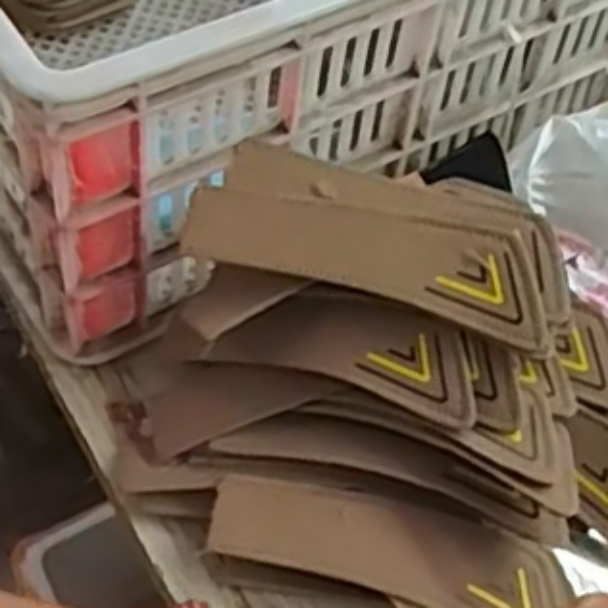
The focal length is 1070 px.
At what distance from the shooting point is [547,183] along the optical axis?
600 mm

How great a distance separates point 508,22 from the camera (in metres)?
0.559

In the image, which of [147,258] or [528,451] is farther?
[147,258]

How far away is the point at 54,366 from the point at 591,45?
36.3 centimetres

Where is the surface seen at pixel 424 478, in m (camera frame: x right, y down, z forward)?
(0.051, 0.073, 0.465)

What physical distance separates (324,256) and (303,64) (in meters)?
0.089

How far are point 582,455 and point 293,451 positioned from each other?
0.131m

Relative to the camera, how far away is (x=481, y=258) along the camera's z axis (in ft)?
1.480

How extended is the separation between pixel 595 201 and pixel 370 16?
20.4 cm

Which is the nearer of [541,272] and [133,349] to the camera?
[541,272]

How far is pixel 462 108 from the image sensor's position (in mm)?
593

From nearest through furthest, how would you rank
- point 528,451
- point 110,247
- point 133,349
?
point 528,451 < point 110,247 < point 133,349

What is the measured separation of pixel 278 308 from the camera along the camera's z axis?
0.470 m

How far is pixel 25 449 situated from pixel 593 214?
0.553 m

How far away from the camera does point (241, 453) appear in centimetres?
48.6

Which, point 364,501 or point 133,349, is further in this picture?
point 133,349

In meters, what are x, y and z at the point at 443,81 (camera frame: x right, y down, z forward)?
(0.073, -0.117, 0.556)

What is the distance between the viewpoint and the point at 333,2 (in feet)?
1.475

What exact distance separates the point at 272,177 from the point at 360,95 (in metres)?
0.072

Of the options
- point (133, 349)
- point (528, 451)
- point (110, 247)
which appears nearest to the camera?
point (528, 451)

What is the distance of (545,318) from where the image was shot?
0.444 meters

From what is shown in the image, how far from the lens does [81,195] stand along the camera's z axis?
1.483 ft

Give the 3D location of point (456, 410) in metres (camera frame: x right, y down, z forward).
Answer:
(0.063, 0.043, 0.449)
